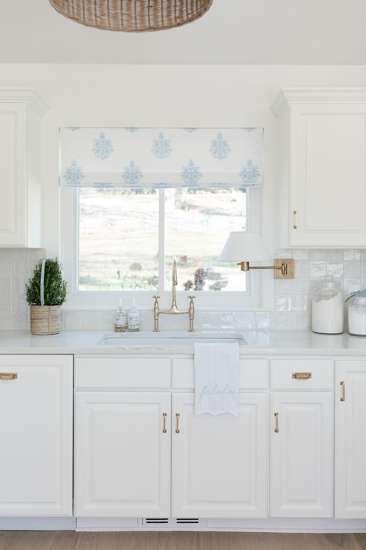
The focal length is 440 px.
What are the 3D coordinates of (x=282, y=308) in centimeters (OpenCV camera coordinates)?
(62, 21, 271)

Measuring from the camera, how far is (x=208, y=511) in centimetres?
210

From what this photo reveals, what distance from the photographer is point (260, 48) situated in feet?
8.11

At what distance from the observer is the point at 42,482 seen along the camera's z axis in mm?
2100

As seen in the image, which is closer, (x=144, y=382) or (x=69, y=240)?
(x=144, y=382)

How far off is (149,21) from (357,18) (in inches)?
54.5

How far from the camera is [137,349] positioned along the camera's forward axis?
2.08m

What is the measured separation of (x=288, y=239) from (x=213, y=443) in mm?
1138

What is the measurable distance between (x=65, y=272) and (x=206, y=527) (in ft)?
5.38

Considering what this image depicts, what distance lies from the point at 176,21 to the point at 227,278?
1.72m

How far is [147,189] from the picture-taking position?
2.81 meters

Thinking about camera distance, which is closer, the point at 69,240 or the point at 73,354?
the point at 73,354

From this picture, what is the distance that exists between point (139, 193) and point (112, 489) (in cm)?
171

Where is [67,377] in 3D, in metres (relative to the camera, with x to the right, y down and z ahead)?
(-0.55, 0.49, 2.10)

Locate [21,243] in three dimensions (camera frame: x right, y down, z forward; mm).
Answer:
(-889, -173, 2412)

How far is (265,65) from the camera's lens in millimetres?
2678

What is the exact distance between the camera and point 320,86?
267 centimetres

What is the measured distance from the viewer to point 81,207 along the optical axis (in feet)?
9.26

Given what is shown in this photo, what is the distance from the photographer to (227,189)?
282 centimetres

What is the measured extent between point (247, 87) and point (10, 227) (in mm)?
1628

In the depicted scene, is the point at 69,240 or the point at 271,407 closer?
the point at 271,407
